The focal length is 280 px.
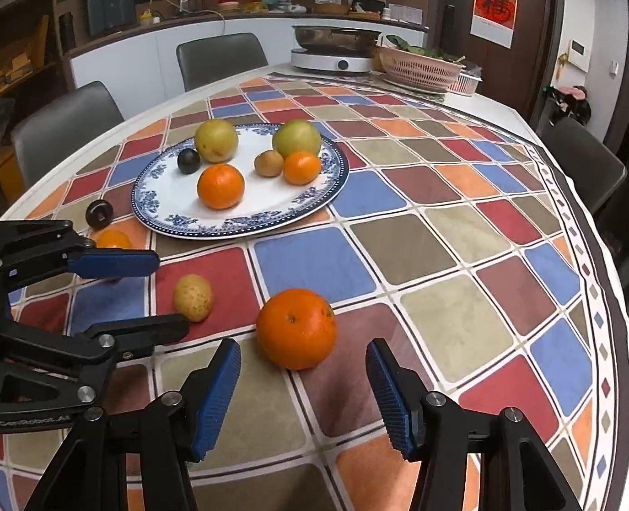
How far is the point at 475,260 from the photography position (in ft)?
0.670

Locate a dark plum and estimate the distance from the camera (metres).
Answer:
[98, 213], 0.202 metres

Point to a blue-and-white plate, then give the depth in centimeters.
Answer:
[226,228], 19.7 centimeters

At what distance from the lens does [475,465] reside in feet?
0.333

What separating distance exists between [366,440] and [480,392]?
75 mm

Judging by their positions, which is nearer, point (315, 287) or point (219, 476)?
point (219, 476)

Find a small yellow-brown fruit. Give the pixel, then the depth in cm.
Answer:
(193, 296), 14.7 cm

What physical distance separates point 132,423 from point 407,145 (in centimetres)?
38.8

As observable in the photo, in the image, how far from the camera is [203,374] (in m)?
0.090

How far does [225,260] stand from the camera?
0.629ft

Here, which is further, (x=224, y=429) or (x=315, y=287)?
(x=315, y=287)

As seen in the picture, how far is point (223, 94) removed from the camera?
0.509m

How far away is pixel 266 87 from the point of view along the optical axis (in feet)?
1.793

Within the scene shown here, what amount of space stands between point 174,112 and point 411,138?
0.423m

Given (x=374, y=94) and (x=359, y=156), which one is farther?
(x=374, y=94)

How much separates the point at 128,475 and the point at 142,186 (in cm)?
25.1

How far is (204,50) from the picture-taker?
0.701 metres

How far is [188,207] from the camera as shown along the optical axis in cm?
22.7

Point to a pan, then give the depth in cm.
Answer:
(335,39), 57.8 cm

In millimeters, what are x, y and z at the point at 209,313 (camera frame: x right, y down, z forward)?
(-64, 35, 162)

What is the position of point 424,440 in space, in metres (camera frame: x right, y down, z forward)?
(0.033, 0.053, 0.065)
